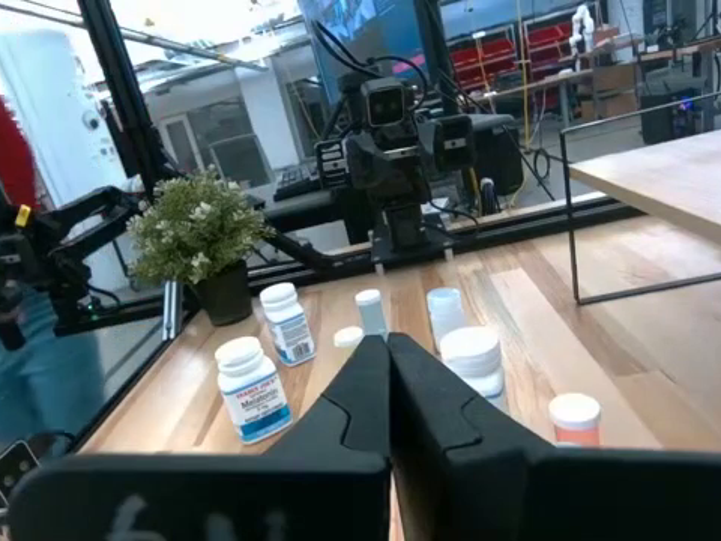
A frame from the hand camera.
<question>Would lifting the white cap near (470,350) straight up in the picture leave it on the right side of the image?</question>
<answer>yes</answer>
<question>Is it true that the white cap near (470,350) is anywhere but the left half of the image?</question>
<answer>yes</answer>
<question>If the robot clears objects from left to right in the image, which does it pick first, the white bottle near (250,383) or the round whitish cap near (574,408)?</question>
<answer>the white bottle</answer>
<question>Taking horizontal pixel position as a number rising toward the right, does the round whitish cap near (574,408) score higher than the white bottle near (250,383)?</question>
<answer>yes</answer>
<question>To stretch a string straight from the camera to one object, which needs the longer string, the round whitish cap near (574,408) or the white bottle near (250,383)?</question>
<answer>the white bottle</answer>
